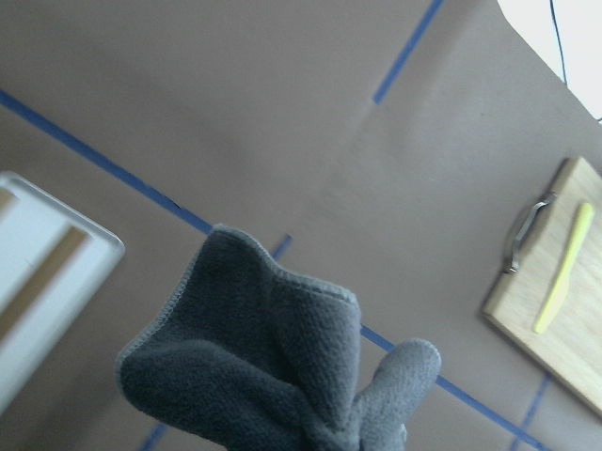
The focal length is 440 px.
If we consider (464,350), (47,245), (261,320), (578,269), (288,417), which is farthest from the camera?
(578,269)

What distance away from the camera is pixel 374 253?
1.470ft

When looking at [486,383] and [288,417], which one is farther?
[486,383]

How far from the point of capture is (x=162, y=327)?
0.530ft

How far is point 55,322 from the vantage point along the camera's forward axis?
1.140 ft

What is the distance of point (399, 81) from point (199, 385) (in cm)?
40.6

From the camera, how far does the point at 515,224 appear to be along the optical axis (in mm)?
514

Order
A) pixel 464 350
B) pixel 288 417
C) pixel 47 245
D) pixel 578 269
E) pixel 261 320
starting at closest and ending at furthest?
pixel 288 417 < pixel 261 320 < pixel 47 245 < pixel 464 350 < pixel 578 269

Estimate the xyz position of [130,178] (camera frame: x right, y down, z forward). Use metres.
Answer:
(-0.144, -0.041, 0.368)

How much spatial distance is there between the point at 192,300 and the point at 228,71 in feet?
0.943

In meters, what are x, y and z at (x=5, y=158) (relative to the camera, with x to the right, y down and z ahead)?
(-0.229, -0.054, 0.337)

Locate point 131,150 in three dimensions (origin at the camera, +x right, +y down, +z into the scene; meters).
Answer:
(-0.143, -0.065, 0.368)

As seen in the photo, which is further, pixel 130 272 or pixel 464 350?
pixel 464 350

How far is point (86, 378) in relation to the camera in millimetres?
356

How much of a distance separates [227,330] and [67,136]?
280 millimetres

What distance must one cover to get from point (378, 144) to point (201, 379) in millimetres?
361

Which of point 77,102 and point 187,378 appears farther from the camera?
point 77,102

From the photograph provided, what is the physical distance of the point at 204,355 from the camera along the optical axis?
0.138 meters

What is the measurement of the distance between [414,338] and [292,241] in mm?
172

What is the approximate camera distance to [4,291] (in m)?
0.335

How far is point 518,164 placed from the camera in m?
0.515

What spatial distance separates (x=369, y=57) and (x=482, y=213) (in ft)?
0.702

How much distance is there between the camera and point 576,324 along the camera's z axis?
1.730 ft
